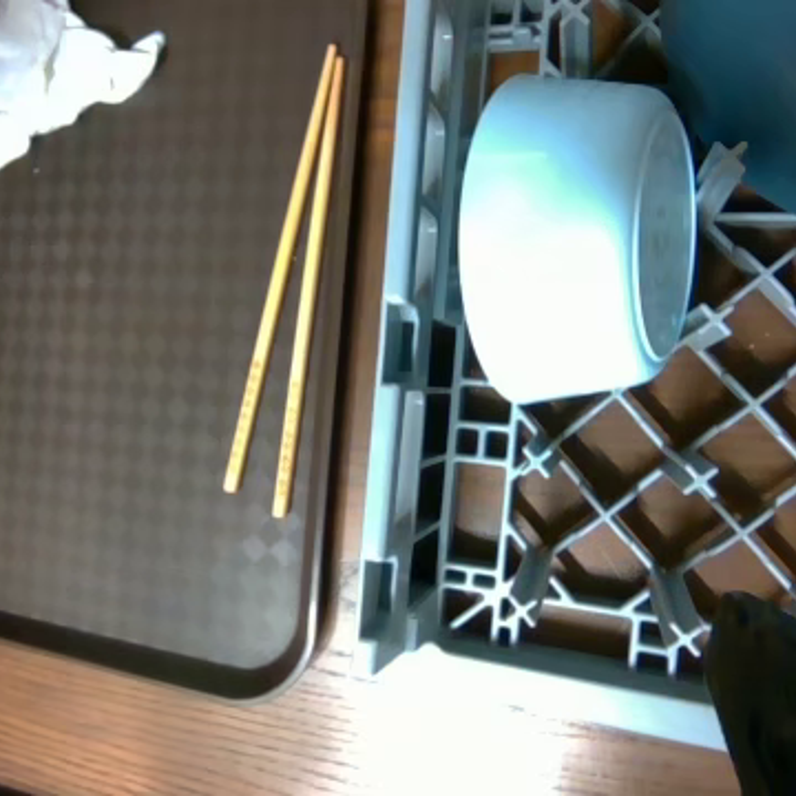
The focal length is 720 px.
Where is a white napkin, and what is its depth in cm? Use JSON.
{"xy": [43, 67], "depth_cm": 40.8}
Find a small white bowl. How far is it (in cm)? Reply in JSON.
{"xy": [578, 180], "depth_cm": 20.7}
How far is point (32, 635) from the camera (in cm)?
43.5
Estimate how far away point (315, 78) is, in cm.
37.4
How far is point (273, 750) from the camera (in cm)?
38.8
